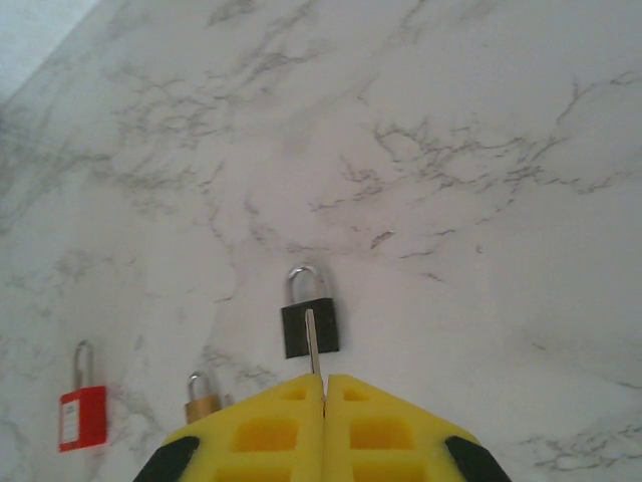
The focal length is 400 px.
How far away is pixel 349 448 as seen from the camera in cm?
6.1

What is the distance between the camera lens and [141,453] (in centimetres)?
28.9

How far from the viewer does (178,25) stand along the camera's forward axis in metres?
0.367

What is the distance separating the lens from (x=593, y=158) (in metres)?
0.155

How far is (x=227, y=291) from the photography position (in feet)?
0.869

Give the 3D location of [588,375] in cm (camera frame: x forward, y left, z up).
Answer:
(14.4, -9.9, -4.8)

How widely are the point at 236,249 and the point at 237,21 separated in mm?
186

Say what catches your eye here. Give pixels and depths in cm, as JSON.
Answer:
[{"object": "red padlock", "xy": [80, 414], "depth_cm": 31.2}, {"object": "brass padlock", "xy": [202, 401], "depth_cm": 24.7}, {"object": "black padlock", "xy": [294, 332], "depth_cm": 21.0}]

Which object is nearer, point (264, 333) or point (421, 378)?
point (421, 378)

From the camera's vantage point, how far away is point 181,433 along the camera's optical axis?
0.216 feet

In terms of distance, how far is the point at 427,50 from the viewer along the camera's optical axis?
8.14 inches

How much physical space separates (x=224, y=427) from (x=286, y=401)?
1.4 cm

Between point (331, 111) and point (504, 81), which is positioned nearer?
point (504, 81)

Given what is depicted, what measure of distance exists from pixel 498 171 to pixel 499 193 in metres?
0.010

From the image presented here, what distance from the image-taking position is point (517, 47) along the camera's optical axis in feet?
0.590

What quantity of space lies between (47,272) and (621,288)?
0.520m

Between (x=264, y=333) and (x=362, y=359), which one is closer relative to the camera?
(x=362, y=359)

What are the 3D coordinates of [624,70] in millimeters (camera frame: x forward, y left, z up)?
(154, -119, 68)
